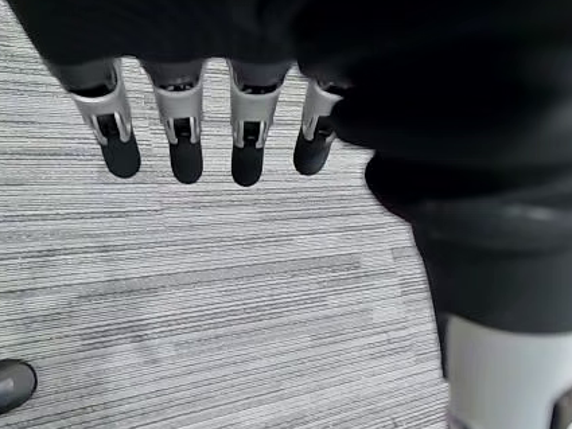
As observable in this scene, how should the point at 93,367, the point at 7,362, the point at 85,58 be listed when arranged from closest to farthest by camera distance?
the point at 85,58, the point at 7,362, the point at 93,367

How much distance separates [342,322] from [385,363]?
12.3 cm

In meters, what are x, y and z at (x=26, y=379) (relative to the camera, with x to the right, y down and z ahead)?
(-0.330, 0.209, 0.482)

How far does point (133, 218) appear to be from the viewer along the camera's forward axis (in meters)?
0.628

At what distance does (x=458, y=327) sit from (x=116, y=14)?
2.86 inches

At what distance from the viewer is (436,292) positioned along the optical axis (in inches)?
2.55

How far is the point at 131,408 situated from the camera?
54.8 cm

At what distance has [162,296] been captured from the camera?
615 mm

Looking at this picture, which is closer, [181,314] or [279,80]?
[279,80]

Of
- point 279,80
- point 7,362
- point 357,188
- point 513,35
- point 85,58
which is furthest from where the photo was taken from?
point 357,188

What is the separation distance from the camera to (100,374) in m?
0.542

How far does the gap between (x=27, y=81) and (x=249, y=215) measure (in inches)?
15.37

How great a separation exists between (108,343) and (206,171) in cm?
32.3

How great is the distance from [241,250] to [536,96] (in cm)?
67.2

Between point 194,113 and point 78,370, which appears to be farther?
point 78,370

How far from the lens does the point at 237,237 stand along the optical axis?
0.710m

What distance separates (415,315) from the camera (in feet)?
2.835

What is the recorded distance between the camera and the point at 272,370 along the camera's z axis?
0.672m

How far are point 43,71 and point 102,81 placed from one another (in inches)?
24.60

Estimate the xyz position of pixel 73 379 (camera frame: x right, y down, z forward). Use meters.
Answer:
(-0.290, 0.224, 0.524)

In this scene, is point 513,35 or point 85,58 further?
point 85,58

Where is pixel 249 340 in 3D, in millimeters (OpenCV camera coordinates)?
(-60, 207, 666)

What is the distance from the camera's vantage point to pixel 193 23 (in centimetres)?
7.2
